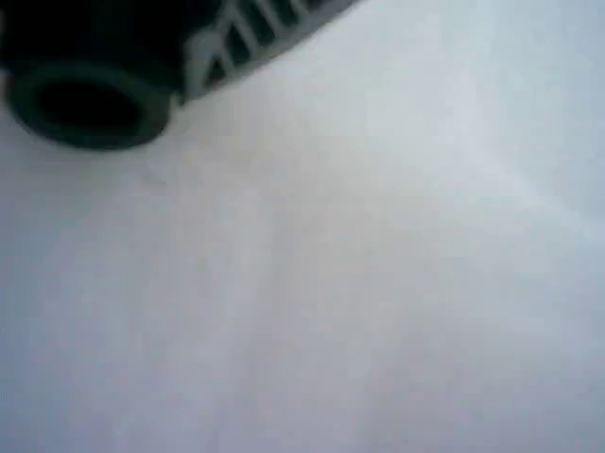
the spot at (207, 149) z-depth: 0.141 metres.
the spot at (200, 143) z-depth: 0.141 metres.
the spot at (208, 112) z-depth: 0.136 metres.
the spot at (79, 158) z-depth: 0.147 metres.
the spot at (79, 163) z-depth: 0.148 metres.
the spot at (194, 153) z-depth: 0.142 metres.
